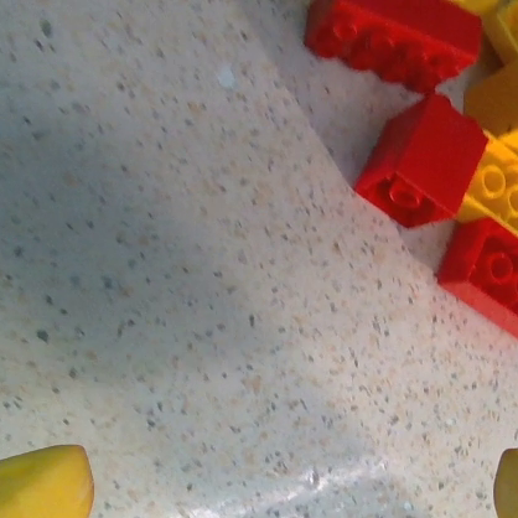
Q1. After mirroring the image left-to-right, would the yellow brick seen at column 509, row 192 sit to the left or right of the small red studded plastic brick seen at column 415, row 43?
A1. left

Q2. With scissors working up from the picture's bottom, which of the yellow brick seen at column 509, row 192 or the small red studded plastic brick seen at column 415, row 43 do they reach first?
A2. the yellow brick

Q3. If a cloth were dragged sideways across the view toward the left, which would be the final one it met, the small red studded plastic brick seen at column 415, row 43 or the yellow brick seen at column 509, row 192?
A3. the small red studded plastic brick

